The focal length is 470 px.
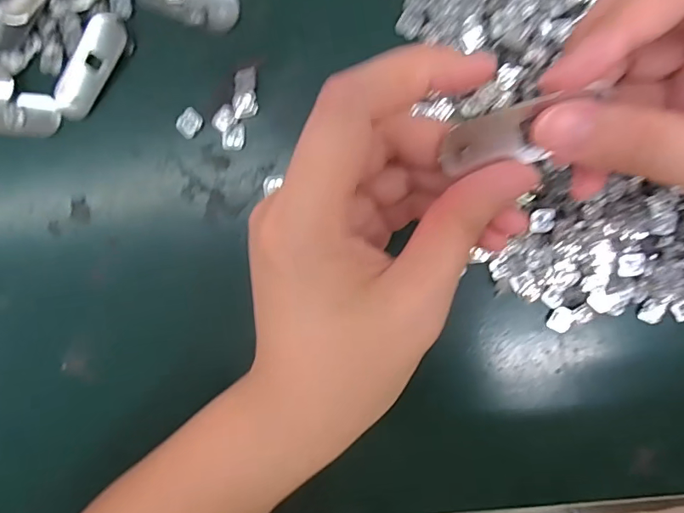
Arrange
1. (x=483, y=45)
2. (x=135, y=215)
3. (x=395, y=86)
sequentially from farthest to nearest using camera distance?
(x=135, y=215), (x=483, y=45), (x=395, y=86)

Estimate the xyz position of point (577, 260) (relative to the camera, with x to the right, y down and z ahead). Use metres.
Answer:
(0.114, 0.002, 0.228)

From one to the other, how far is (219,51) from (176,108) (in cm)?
3.4

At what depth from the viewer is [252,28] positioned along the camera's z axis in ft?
0.729

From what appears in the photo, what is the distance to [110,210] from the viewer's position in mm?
239

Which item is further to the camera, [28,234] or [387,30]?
[28,234]

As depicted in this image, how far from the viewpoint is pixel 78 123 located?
0.758ft

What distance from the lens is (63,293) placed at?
0.810 ft

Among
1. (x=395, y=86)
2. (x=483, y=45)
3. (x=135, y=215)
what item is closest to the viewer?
(x=395, y=86)

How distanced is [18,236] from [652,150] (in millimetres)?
274

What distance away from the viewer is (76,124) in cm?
23.2

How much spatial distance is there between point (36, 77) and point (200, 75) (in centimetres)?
7.9

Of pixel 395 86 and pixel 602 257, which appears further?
pixel 602 257

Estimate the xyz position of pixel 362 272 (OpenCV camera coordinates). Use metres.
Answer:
(0.006, 0.005, 0.136)

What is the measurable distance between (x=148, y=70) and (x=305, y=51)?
2.98 inches

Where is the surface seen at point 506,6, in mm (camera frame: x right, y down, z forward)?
(73, -111, 211)

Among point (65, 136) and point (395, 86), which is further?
point (65, 136)

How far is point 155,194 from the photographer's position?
0.234m

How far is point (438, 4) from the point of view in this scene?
0.214 meters

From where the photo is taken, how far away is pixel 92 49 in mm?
222

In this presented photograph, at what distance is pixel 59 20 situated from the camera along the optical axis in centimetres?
22.1

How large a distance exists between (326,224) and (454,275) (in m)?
0.045

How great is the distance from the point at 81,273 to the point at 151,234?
4.4 cm
